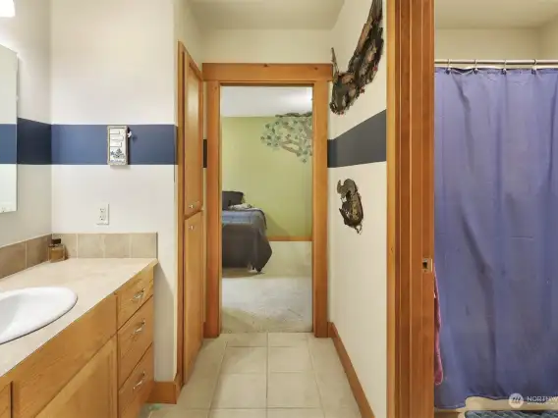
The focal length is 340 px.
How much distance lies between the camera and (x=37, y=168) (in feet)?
5.97

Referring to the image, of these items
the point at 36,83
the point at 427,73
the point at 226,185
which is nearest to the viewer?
the point at 427,73

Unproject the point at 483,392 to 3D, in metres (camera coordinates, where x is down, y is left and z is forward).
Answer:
(1.05, -1.17, 1.99)

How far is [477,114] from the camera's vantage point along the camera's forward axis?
195cm

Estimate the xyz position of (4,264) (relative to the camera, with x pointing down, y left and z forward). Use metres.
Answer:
(0.26, 1.27, 1.54)

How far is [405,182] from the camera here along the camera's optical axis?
1.40m

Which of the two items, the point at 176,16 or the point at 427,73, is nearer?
the point at 427,73

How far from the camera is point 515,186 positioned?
1.96 meters

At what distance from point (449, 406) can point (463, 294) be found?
63 cm

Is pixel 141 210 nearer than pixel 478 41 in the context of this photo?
Yes

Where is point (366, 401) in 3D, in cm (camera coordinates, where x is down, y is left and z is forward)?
(103, -47, 185)

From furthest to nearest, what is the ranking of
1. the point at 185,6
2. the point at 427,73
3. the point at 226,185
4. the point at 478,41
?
the point at 226,185
the point at 478,41
the point at 185,6
the point at 427,73

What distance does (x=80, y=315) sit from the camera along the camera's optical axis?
114 cm

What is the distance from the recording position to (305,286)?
445 cm

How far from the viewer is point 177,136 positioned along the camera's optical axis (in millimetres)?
2017

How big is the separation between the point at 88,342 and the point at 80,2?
72.9 inches

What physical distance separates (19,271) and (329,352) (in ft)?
6.94

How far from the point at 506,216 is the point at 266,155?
5.43m

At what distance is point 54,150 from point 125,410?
1448 millimetres

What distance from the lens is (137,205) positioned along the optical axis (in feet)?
6.42

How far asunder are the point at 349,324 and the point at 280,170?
5002 mm

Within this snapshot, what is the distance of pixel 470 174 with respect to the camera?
1.94 metres

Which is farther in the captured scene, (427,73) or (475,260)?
(475,260)
